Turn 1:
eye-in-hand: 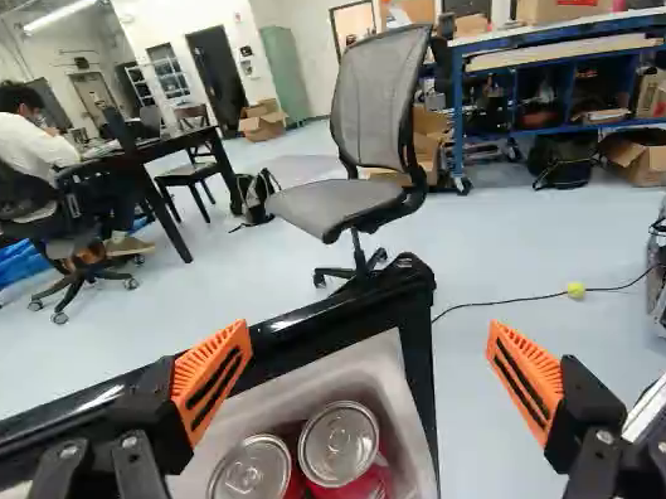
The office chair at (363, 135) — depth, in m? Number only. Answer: 1.26
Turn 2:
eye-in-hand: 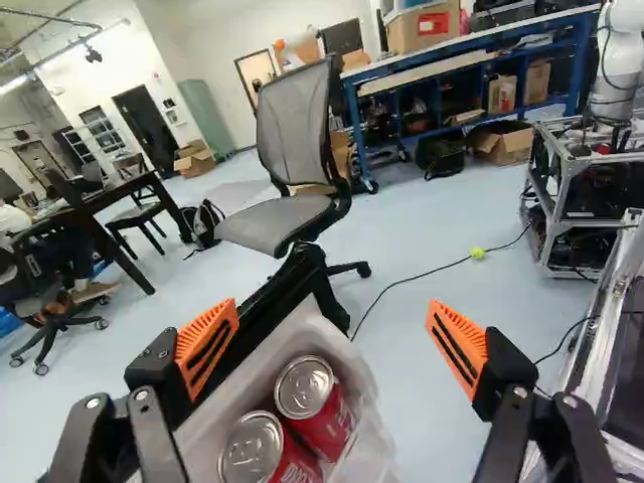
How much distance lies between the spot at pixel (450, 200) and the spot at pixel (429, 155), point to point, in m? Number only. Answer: 0.71
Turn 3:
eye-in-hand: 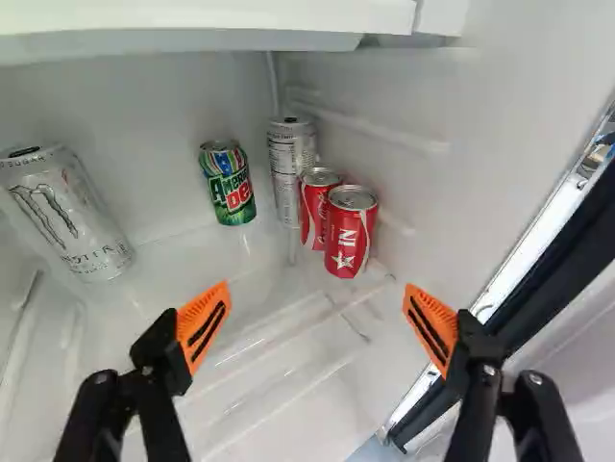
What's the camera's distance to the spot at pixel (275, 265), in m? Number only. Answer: 0.50
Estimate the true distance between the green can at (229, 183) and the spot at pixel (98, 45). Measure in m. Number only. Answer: 0.24
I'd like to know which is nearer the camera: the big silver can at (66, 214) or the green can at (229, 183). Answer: big silver can
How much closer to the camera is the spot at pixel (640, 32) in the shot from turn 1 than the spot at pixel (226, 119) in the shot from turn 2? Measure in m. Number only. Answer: 5.20
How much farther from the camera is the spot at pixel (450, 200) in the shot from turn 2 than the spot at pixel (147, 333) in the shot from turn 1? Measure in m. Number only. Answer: 0.25
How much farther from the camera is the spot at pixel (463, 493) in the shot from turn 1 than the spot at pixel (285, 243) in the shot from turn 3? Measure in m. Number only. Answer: 0.20
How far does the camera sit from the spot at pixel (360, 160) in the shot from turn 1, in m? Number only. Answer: 1.34
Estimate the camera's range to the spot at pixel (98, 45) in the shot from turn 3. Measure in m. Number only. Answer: 0.08
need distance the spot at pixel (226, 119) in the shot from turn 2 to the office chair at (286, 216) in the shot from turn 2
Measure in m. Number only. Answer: 7.32
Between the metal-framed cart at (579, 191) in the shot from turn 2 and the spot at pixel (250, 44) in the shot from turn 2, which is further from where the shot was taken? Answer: spot at pixel (250, 44) in the shot from turn 2
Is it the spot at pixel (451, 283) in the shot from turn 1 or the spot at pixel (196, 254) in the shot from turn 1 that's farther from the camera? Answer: spot at pixel (196, 254) in the shot from turn 1
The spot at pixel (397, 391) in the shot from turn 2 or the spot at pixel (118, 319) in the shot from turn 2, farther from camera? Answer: spot at pixel (118, 319) in the shot from turn 2
